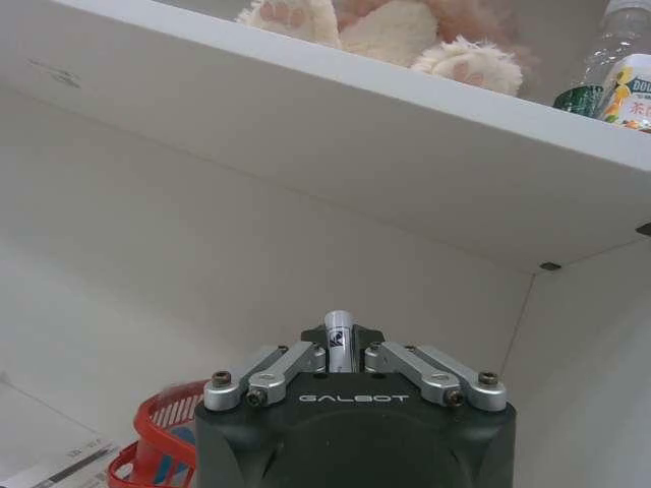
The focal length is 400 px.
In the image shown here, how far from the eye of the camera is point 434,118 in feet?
0.653

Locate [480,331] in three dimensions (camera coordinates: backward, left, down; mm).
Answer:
(-393, -158, 84)

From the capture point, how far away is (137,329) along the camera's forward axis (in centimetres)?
43.9

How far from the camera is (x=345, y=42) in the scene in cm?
33.5

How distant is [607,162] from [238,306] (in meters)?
0.348

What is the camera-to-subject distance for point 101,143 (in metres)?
0.494

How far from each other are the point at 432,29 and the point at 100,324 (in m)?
0.458

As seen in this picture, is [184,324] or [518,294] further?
[184,324]

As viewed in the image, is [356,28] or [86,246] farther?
[86,246]

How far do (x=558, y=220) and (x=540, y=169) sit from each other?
6.6 centimetres

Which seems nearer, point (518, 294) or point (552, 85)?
point (518, 294)

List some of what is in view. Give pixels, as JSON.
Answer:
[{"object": "slim pen", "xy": [337, 343]}]

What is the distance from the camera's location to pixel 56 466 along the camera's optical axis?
0.316 m

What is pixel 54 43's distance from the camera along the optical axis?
30.5 centimetres

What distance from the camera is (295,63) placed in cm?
20.7

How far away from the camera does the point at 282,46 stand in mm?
210

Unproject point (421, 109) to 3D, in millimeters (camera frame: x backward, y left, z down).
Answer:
(-196, -49, -68)

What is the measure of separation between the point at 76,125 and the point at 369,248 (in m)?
0.406
